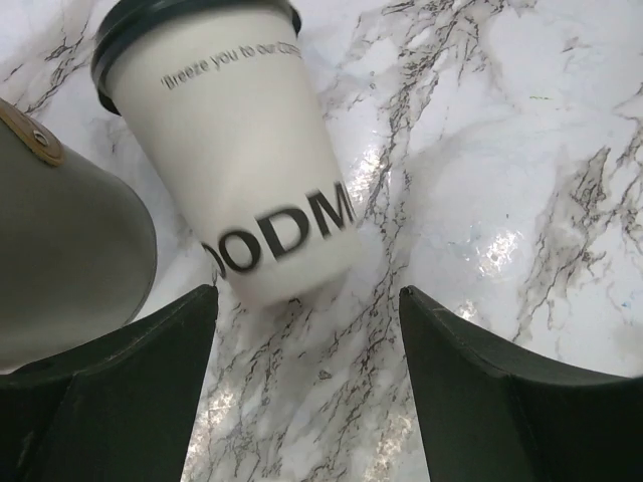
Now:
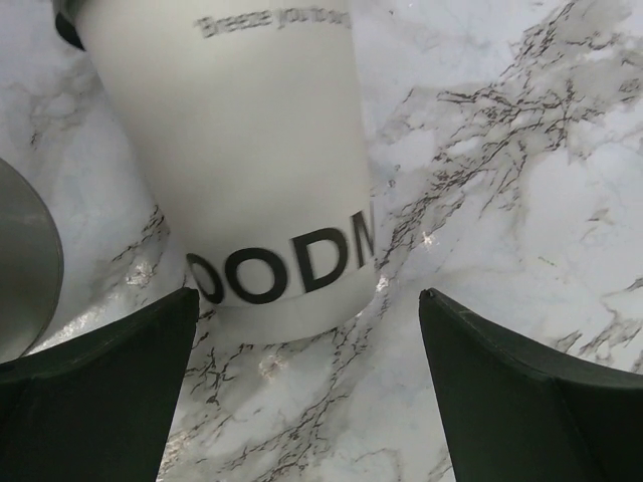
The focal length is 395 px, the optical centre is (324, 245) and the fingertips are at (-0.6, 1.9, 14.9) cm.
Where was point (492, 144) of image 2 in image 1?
[443, 27]
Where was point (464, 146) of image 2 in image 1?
[420, 38]
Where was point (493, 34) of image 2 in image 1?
out of view
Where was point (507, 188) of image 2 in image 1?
[472, 54]
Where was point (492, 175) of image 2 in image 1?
[454, 50]
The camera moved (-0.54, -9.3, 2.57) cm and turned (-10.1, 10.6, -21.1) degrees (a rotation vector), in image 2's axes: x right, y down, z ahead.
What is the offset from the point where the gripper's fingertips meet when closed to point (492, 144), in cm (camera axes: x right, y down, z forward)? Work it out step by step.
Match in image 1: (443, 27)
Lens distortion: small
With the camera's turn undone = (443, 27) rotated by (10.1, -10.6, 21.1) degrees = (462, -6)
Shift in y = -6 - 144 = -150 px
Pixels from centre = -6 - 245 = -251 px
Depth = (focal length * move down - pixels from centre * move ahead) / shift = (395 * (-9.3) - (-251) * 2.57) / (-150) = (-3673.5 - (-645.07)) / (-150) = -3028.43 / (-150) = 20.2 cm
Right of the camera ~ 8.7 cm
Down from the camera ~ -5.2 cm
From the fingertips = (right, down, depth) - fingertips = (8.7, -5.2, 20.2) - (-0.6, 1.9, 14.9) = (9.3, -7.1, 5.3) cm
Between the fingers? no
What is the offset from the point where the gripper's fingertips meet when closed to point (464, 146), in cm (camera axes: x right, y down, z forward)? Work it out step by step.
Match in image 1: (420, 38)
Lens distortion: small
With the camera's turn undone = (420, 38) rotated by (10.1, -10.6, 21.1) degrees = (437, -6)
Shift in y = -6 - 146 = -152 px
Pixels from centre = -6 - 245 = -251 px
Depth = (focal length * move down - pixels from centre * move ahead) / shift = (395 * (-9.3) - (-251) * 2.57) / (-152) = (-3673.5 - (-645.07)) / (-152) = -3028.43 / (-152) = 19.9 cm
Right of the camera = (x - centre x) * depth / focal length = (464 - 324) * 19.9 / 395 = 7.1 cm
Down from the camera = (y - centre y) * depth / focal length = (146 - 245) * 19.9 / 395 = -5.0 cm
From the fingertips = (right, down, depth) - fingertips = (7.1, -5.0, 19.9) - (-0.6, 1.9, 14.9) = (7.7, -6.9, 5.0) cm
Between the fingers? no
